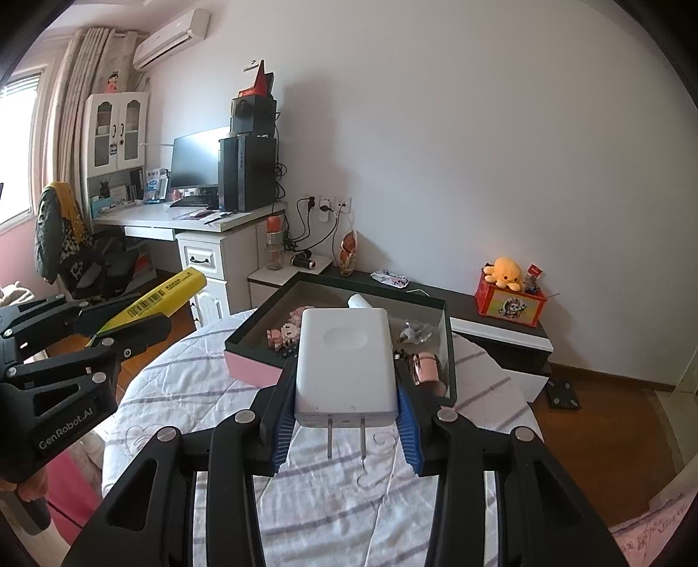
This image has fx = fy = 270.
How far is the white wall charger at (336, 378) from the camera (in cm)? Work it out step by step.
Physical size ≈ 3.8 cm
Opposite edges: (296, 382), (394, 374)
Size in the image = √((394 − 296)² + (382 − 374)²) = 98 px
Depth = focal length × physical size / size in the image = 270 × 3.8 / 98 = 10.5 cm
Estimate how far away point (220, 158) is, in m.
1.03
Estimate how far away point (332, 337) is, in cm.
11.0
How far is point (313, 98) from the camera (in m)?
1.11
